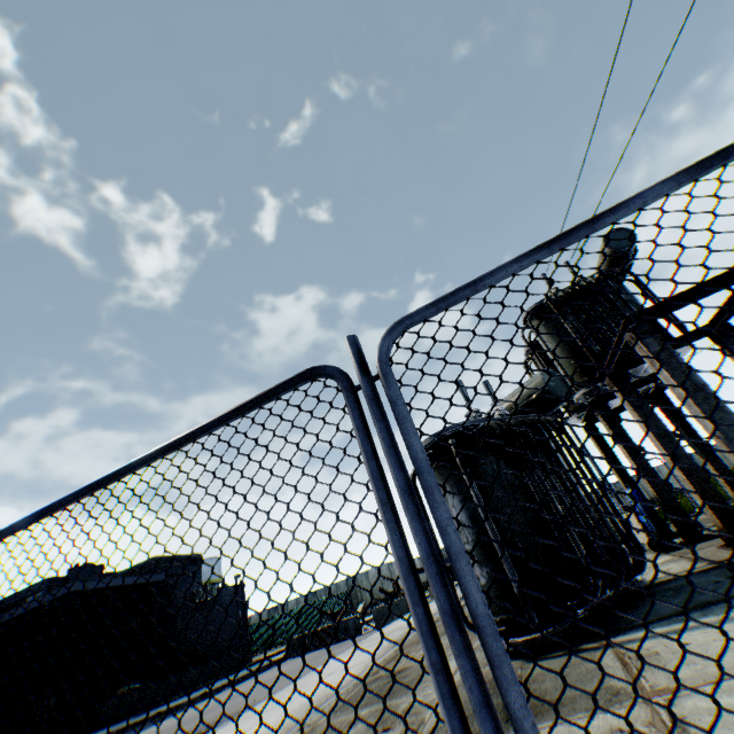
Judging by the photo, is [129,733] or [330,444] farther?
[129,733]

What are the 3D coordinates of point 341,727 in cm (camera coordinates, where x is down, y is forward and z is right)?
(428, 436, -31)

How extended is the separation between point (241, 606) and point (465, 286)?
3246 centimetres

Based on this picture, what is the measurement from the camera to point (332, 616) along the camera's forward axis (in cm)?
2097

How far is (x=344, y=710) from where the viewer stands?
16.5 ft

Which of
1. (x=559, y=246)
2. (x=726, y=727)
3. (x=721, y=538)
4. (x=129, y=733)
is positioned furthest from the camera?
(x=129, y=733)

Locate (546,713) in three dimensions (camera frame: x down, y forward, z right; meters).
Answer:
(2.72, 2.88, 1.41)

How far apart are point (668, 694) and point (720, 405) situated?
4.33m

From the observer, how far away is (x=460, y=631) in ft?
3.84

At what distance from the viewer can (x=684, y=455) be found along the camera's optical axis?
22.4ft

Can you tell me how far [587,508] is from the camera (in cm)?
516

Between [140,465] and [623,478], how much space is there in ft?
41.0

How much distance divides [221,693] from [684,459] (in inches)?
704

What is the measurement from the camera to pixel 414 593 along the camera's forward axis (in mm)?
1263

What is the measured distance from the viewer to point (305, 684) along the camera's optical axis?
8180mm

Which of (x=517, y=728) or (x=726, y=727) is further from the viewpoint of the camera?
(x=726, y=727)

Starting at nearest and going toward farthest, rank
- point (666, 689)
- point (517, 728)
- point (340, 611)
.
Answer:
1. point (517, 728)
2. point (666, 689)
3. point (340, 611)

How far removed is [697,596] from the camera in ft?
14.2

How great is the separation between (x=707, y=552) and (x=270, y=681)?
44.3 feet

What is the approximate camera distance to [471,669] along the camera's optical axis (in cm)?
112

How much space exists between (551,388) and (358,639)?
48.6 ft

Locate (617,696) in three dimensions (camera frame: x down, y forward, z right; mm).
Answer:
(2465, 2744, 1874)

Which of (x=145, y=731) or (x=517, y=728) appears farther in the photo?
(x=145, y=731)
